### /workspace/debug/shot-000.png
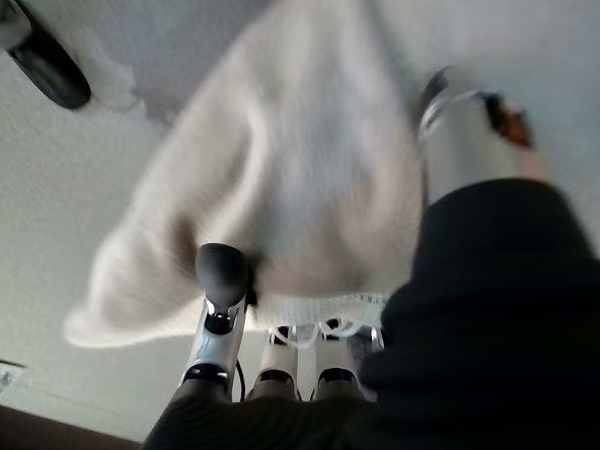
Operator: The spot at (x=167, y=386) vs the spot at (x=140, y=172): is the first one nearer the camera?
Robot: No.
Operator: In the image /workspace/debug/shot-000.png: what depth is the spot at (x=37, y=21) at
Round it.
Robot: 48 cm.
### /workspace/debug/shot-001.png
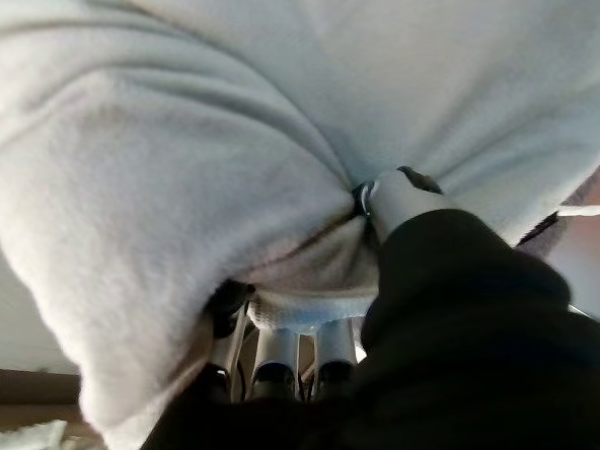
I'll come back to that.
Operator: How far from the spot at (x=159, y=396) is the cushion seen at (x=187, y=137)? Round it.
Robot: 7 cm.
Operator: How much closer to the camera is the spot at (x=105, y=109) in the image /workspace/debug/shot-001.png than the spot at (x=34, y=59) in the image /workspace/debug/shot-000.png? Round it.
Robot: 39 cm.
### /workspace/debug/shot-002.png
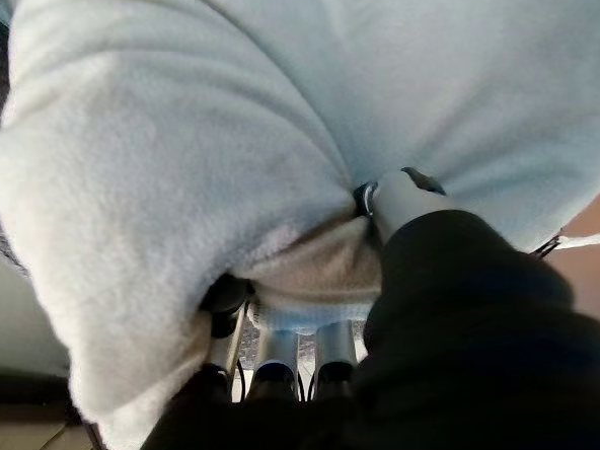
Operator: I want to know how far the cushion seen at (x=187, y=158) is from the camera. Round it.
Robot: 8 cm.
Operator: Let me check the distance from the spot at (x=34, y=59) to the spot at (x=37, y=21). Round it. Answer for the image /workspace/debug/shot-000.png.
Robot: 6 cm.
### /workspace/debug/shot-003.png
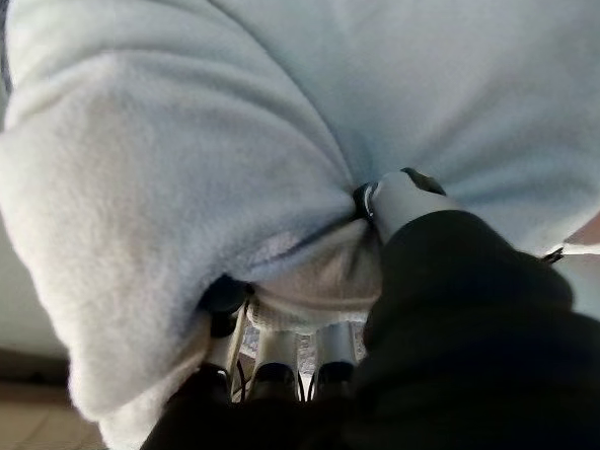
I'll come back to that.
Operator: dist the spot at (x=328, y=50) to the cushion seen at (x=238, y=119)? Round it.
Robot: 4 cm.
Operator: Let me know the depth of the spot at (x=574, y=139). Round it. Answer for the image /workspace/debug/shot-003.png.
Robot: 12 cm.
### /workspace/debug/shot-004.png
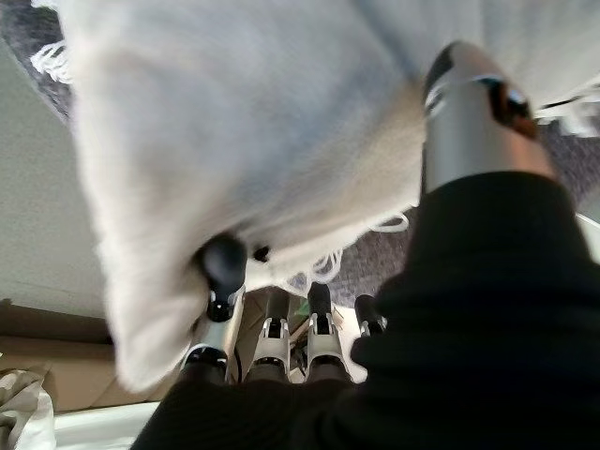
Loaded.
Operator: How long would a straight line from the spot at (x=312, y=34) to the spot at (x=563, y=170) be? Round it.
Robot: 44 cm.
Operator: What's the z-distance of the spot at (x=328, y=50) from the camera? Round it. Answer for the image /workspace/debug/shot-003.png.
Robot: 11 cm.
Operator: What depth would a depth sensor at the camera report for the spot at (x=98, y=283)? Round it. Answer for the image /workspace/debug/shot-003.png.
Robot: 7 cm.
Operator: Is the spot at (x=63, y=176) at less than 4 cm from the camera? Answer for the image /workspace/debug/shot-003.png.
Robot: No.
